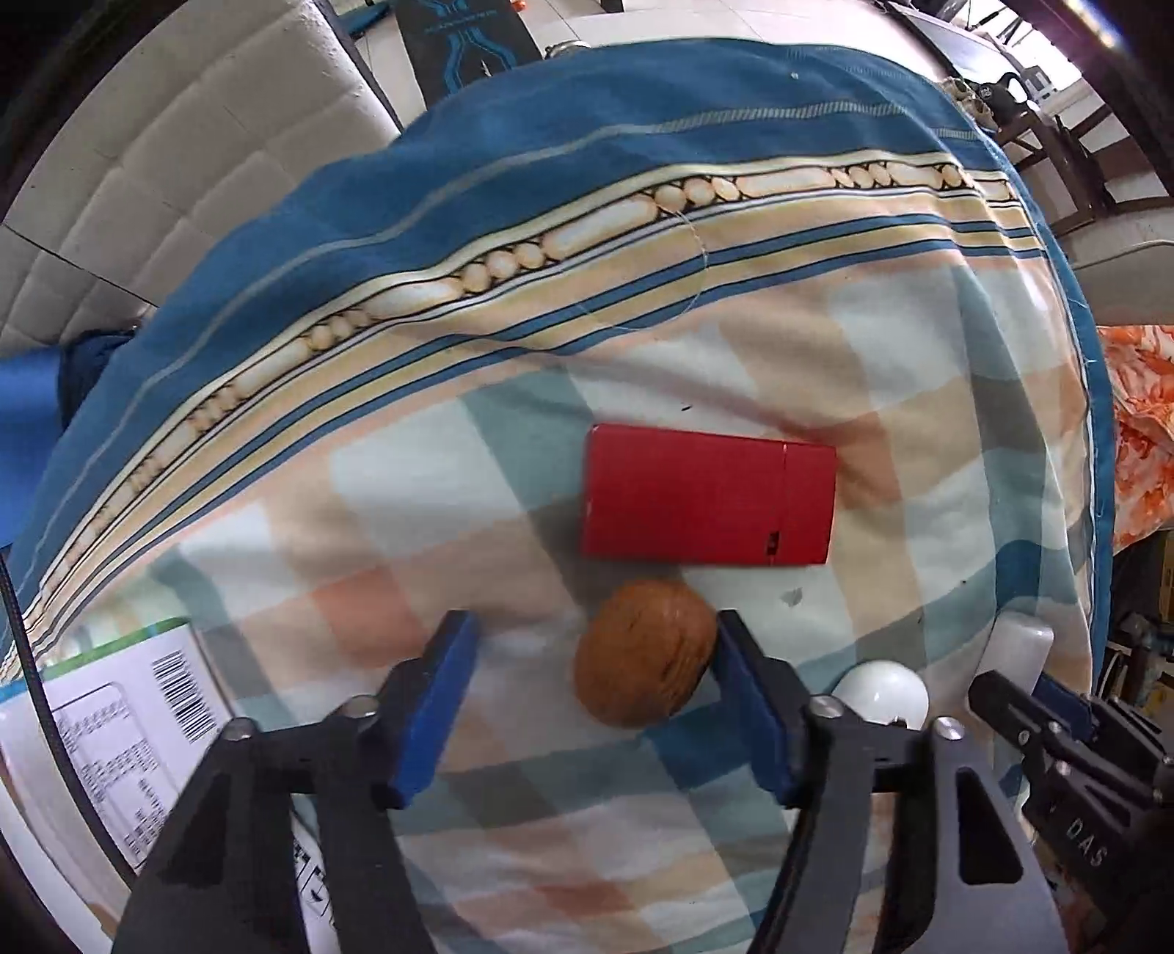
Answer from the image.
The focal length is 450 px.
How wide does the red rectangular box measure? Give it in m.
That'd be about 0.03 metres.
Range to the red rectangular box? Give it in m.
Maybe 0.11 metres.
